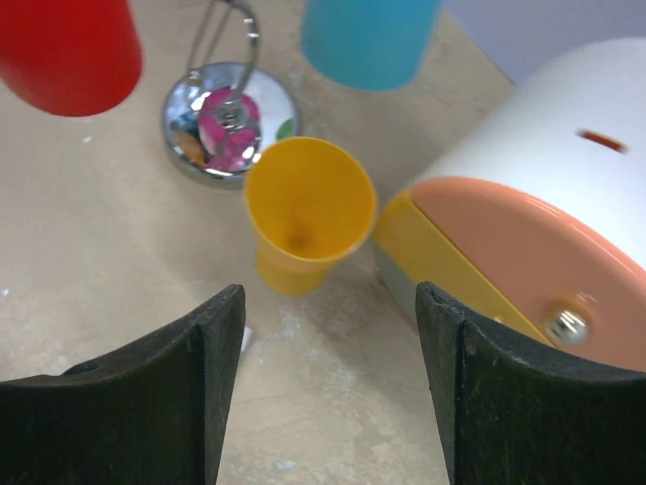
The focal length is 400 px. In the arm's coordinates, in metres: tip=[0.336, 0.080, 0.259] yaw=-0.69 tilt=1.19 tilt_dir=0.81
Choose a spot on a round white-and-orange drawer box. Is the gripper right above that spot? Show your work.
Round white-and-orange drawer box: at (523, 221)
Spot straight below the gripper: (286, 337)
Gap right in the image ≈ 0.101 m
Gap up in the image ≈ 0.039 m
Image right, in the arm's axes = (cos(yaw), sin(yaw)) = (cos(-0.69), sin(-0.69)) = (0.771, -0.637)
Image up, in the arm's axes = (-sin(yaw), cos(yaw)) = (0.637, 0.771)
Move = gap right × image right + gap up × image up = 0.101 × (0.771, -0.637) + 0.039 × (0.637, 0.771) = (0.103, -0.034) m
Target = tip + move = (0.336, 0.080) + (0.103, -0.034) = (0.439, 0.046) m
Distance to move = √(0.103² + (-0.034)²) = 0.108 m
Lined up (within 0.02 m)? 0.108 ≥ 0.02, so no
